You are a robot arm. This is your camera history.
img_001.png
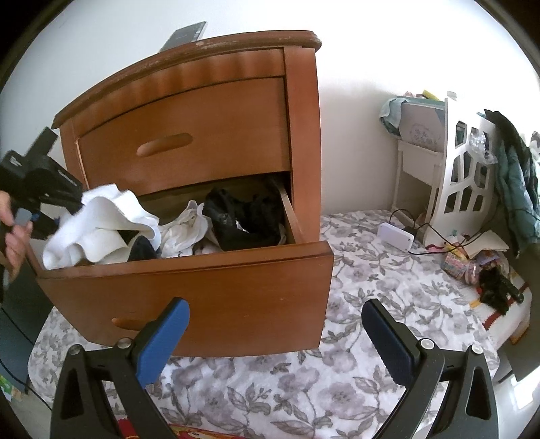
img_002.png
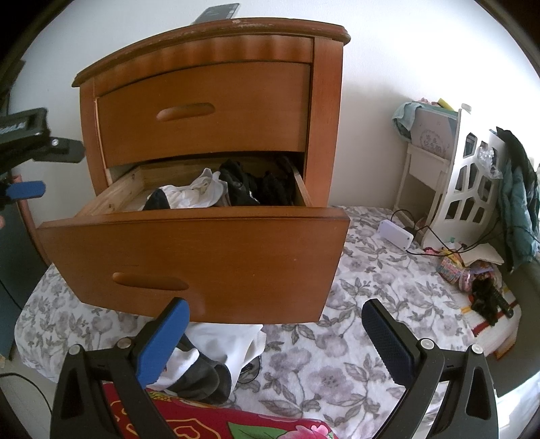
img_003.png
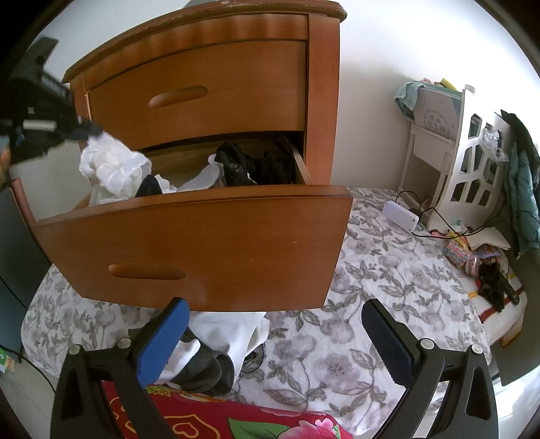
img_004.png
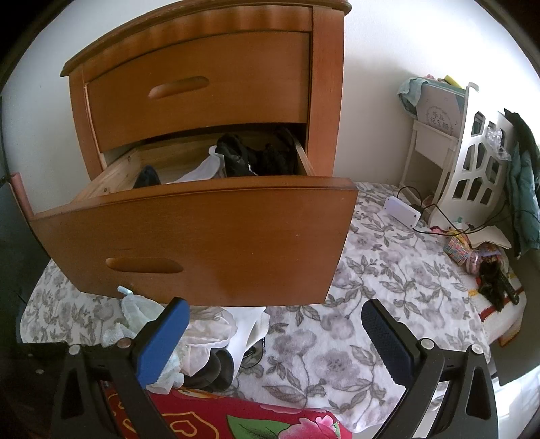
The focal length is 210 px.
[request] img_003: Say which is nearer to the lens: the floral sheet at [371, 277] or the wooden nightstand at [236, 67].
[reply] wooden nightstand
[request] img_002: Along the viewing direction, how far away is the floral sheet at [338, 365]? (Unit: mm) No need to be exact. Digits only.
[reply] 291
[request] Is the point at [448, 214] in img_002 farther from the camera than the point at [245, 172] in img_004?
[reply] yes
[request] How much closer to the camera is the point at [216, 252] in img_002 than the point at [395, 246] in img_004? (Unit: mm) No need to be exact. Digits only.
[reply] 291
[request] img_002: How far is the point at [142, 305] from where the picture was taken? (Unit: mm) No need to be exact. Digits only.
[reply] 211
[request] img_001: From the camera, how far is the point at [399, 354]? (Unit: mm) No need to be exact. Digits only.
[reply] 64
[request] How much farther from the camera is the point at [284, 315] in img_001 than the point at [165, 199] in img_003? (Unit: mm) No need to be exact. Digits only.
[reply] 41
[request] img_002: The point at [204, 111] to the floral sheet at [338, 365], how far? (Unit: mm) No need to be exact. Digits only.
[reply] 462
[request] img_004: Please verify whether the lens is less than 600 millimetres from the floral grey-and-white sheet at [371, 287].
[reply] yes
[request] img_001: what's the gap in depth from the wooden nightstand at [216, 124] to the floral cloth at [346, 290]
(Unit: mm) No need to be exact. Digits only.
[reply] 183
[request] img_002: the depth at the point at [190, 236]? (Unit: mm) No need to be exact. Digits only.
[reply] 156
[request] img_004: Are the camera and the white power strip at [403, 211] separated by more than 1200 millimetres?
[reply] no
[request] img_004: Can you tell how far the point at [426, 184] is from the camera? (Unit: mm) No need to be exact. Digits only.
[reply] 696
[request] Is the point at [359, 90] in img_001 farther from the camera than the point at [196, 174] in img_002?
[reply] yes
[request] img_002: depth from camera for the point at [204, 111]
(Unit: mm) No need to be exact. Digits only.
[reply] 264
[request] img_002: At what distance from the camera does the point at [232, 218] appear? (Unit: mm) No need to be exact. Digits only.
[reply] 150
